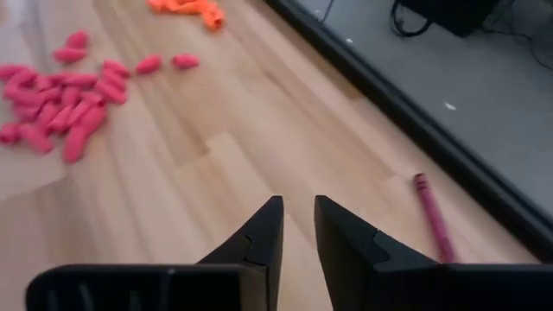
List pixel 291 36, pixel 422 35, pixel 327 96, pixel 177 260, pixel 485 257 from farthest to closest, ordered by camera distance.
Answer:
1. pixel 422 35
2. pixel 291 36
3. pixel 327 96
4. pixel 485 257
5. pixel 177 260

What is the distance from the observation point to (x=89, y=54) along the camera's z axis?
26.5cm

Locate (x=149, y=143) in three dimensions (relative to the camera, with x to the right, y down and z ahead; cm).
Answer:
(-9.8, -1.0, 21.7)

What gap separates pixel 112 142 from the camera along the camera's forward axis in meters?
0.215

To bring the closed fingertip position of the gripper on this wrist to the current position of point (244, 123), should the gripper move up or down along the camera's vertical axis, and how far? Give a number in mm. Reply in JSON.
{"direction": "up", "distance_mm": 46}

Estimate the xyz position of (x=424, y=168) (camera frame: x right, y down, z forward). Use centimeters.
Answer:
(12.3, 0.9, 22.8)

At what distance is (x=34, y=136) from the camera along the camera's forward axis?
0.201 m

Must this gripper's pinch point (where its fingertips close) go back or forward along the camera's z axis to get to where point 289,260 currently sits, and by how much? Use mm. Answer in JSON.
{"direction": "forward", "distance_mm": 69}

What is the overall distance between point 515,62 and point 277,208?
2.400m

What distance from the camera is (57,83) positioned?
23.1 cm

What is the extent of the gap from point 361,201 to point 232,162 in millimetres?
102

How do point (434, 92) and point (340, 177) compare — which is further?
point (434, 92)

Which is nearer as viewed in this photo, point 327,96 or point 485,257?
point 485,257

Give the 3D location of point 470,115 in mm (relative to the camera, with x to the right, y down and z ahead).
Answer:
(1053, -224, 1492)

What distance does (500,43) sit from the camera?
1.917 meters

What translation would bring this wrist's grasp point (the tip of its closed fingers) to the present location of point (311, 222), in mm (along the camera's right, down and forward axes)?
(15, 27, 85)

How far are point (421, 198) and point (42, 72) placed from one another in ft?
1.112

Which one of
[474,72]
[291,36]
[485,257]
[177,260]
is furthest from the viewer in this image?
[474,72]

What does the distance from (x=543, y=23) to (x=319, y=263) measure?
2941 millimetres

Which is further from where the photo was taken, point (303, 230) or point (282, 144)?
point (282, 144)

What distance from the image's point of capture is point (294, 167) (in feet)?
0.715

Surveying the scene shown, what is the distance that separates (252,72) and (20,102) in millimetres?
189

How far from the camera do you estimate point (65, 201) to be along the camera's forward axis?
0.609ft

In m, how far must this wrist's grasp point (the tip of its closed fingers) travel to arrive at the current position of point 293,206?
0.092

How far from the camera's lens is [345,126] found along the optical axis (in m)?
0.246

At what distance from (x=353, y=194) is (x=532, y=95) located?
6.802 ft

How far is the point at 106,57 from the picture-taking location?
26.6 centimetres
